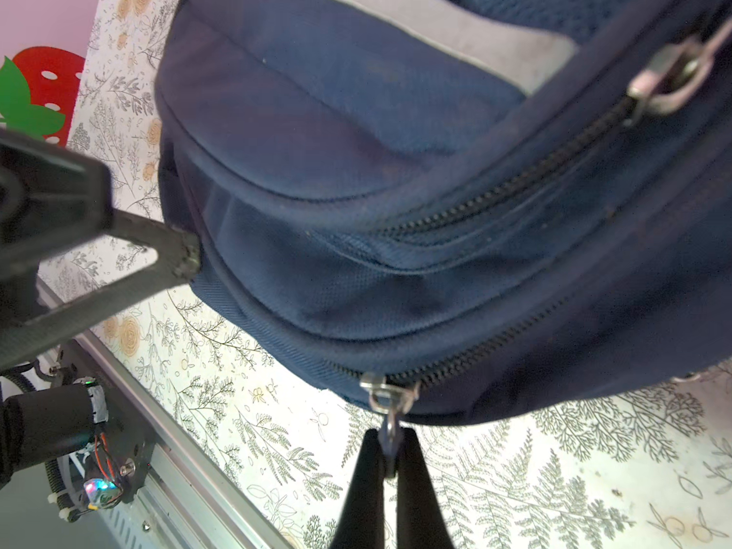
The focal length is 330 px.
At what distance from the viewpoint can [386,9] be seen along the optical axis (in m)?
0.078

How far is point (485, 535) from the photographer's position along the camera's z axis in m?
0.174

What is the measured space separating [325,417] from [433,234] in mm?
194

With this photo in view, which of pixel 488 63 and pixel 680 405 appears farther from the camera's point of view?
pixel 680 405

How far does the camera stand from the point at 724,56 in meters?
0.054

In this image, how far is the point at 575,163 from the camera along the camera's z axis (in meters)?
0.059

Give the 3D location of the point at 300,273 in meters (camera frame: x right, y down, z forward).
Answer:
(-0.019, -0.001, 0.099)

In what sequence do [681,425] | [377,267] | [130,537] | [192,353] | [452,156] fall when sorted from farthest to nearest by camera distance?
1. [130,537]
2. [192,353]
3. [681,425]
4. [377,267]
5. [452,156]

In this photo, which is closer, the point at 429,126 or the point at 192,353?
the point at 429,126

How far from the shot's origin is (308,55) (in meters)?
0.092

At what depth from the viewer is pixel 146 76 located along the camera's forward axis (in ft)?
1.224

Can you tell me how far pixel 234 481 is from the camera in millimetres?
277

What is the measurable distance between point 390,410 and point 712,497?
0.502 feet

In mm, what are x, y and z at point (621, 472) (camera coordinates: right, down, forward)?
(118, 85, 144)

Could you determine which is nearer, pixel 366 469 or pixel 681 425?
pixel 366 469

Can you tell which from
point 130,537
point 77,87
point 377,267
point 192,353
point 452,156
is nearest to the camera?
point 452,156

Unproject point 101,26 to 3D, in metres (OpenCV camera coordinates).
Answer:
(-0.333, -0.296, 0.433)

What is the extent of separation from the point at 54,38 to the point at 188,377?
0.502 metres

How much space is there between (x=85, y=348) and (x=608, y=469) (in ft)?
1.684

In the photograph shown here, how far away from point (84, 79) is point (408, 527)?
613 millimetres

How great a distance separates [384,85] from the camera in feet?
0.244

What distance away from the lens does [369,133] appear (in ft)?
0.252

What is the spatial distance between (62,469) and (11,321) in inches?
13.77
